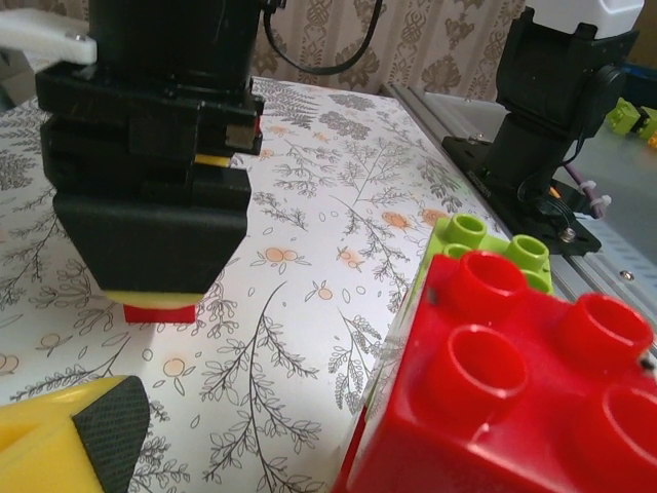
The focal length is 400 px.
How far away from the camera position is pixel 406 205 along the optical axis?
33.1 centimetres

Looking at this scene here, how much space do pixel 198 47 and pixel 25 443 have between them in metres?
0.11

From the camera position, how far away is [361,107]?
50.6 cm

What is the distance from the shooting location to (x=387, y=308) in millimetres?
231

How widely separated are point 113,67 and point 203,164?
40 mm

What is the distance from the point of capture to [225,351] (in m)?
0.19

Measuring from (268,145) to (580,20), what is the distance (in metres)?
0.26

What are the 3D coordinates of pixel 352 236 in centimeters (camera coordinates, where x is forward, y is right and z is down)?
(28.1, 1.4, -0.7)

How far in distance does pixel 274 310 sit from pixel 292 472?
0.271 ft

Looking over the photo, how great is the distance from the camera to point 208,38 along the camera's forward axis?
125 millimetres

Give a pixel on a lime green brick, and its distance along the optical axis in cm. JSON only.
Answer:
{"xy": [492, 238], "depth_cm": 11.0}

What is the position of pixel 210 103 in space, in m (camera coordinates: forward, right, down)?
(0.125, -0.038, -0.045)

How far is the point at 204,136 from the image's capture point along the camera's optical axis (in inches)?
5.30

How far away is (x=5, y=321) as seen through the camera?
17.5cm

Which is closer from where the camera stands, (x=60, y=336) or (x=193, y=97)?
(x=193, y=97)

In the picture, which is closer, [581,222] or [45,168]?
[45,168]

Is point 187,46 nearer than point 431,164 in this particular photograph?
Yes

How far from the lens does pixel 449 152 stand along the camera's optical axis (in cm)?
44.1
